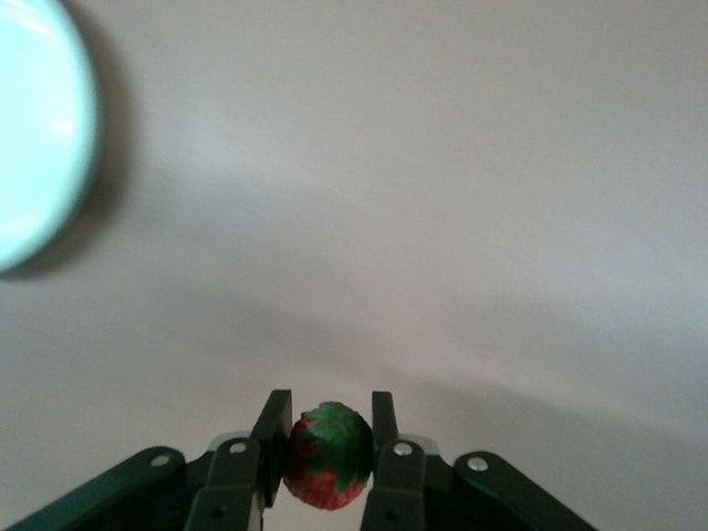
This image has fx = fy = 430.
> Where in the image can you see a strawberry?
(325,456)
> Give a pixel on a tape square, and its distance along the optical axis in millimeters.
Not visible.
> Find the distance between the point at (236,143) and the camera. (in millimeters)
257 millimetres.
